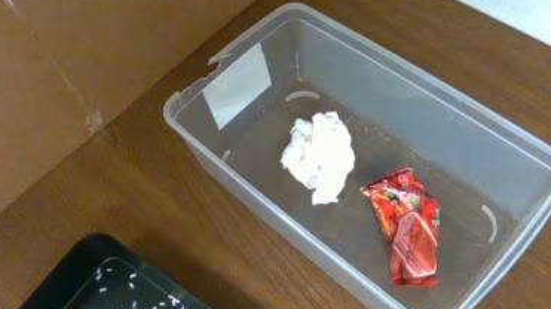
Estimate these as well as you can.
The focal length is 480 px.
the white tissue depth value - 19.0 inches
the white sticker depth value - 19.9 inches
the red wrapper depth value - 17.4 inches
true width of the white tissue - 2.8 inches
